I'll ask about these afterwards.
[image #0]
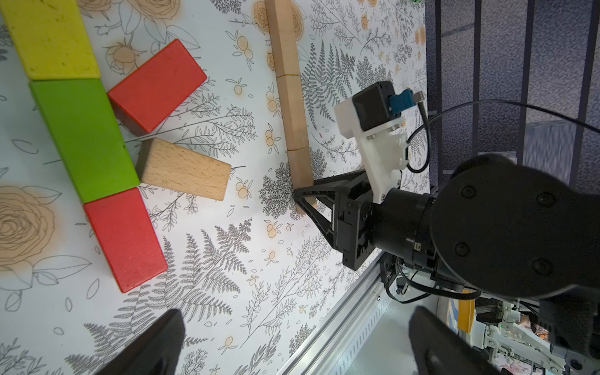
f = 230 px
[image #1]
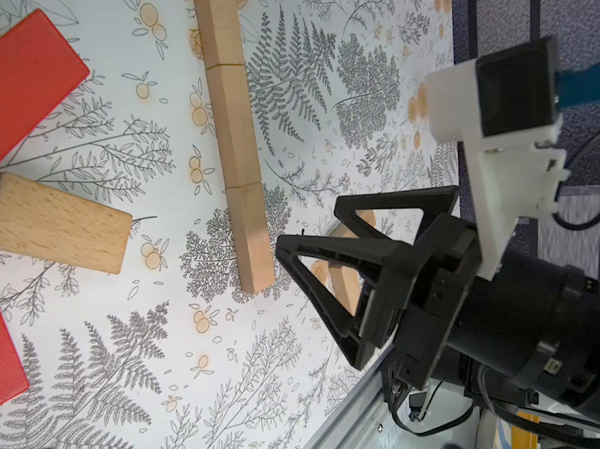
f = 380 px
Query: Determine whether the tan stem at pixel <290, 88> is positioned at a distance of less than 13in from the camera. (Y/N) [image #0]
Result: Y
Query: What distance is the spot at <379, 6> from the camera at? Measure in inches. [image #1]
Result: 17.9in
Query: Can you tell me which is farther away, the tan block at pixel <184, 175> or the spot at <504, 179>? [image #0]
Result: the tan block at pixel <184, 175>
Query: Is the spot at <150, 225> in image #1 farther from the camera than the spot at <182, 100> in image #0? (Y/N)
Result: Y
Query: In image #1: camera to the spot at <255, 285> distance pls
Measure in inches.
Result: 10.9in
